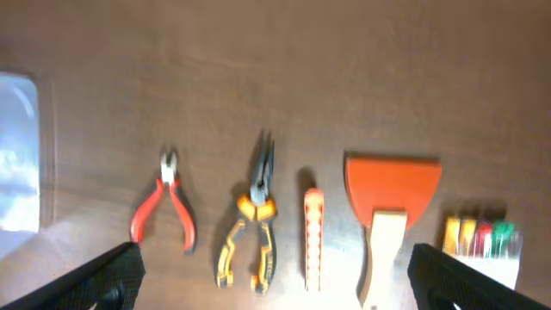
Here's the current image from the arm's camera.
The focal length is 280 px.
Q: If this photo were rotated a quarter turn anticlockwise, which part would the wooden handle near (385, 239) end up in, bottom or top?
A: top
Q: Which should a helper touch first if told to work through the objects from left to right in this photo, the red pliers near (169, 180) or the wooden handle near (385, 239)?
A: the red pliers
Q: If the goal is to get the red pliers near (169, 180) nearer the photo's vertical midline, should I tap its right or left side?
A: left
